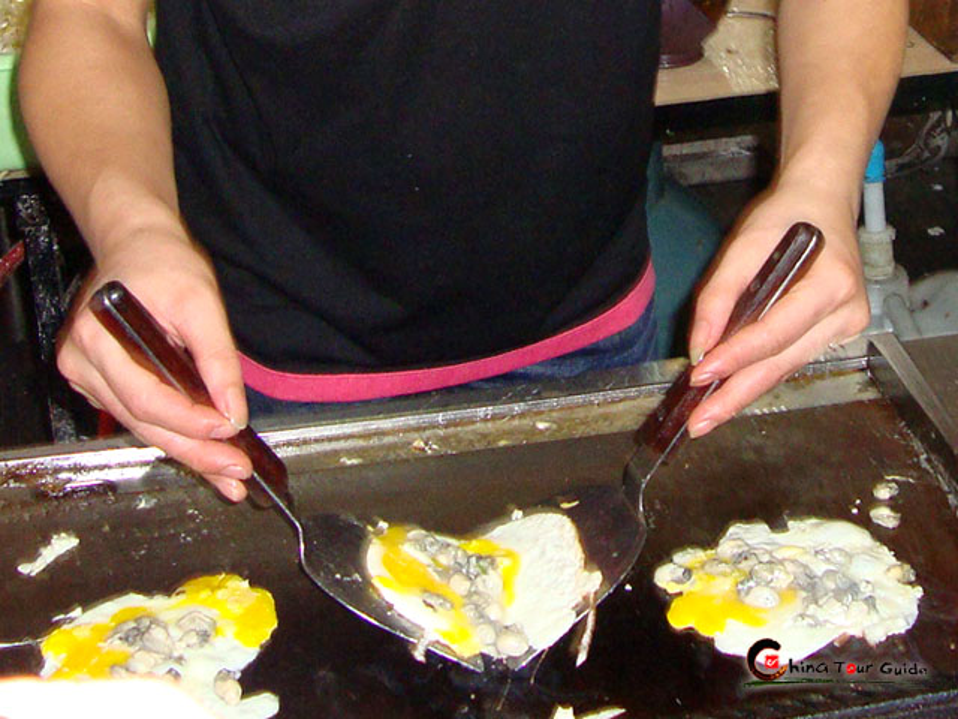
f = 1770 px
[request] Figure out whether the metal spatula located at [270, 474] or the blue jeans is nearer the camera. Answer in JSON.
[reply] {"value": "metal spatula"}
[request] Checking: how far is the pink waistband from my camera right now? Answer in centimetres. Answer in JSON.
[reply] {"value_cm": 126.4}
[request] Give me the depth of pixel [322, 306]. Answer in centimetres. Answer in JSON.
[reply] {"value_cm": 121.4}
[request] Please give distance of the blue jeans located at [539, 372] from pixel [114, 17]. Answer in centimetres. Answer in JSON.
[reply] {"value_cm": 38.8}
